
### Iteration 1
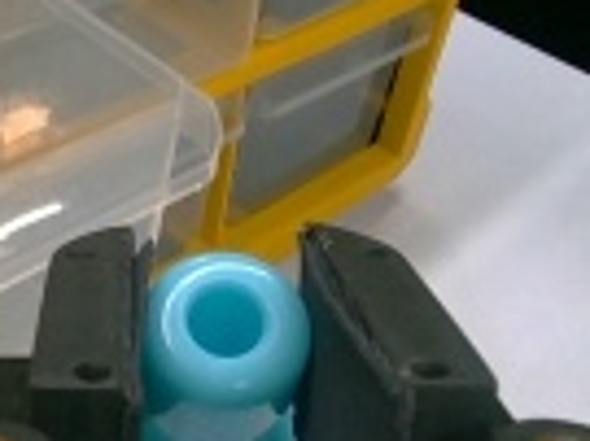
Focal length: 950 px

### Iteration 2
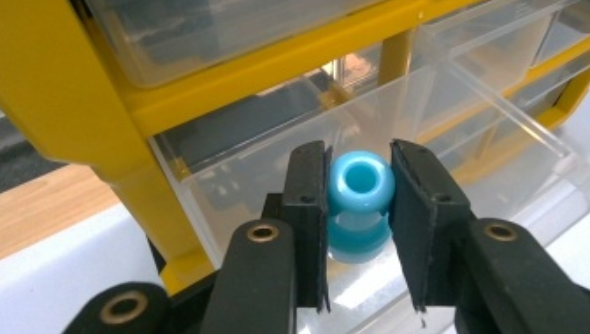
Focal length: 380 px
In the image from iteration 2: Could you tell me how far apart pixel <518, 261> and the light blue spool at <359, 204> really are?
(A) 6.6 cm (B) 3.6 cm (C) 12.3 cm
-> (B) 3.6 cm
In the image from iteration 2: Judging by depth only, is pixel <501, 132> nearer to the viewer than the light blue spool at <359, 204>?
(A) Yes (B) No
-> (B) No
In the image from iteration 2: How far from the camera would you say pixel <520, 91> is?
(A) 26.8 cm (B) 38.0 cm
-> (A) 26.8 cm
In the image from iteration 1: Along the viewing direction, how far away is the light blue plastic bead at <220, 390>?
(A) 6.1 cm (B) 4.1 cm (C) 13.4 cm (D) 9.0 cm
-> (D) 9.0 cm
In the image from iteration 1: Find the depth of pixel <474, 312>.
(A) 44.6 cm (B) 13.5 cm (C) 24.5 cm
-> (A) 44.6 cm
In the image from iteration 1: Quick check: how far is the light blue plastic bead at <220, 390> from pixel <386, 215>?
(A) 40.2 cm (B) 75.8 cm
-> (A) 40.2 cm
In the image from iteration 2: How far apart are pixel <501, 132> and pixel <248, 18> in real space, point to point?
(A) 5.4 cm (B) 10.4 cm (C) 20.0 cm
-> (B) 10.4 cm
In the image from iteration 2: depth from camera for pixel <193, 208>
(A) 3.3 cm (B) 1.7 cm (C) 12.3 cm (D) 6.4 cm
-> (C) 12.3 cm
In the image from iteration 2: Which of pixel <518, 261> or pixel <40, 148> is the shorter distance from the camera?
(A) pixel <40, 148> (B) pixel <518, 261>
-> (B) pixel <518, 261>
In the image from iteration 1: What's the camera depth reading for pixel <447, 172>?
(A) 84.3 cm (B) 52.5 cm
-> (B) 52.5 cm
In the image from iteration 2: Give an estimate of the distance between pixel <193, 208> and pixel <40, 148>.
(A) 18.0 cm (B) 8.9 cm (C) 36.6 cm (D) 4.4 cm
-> (D) 4.4 cm
